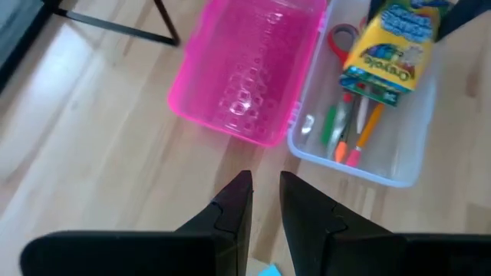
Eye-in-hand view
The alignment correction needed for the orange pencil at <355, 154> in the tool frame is 112 mm to the right and 55 mm down.
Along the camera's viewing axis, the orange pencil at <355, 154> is 281 mm out.
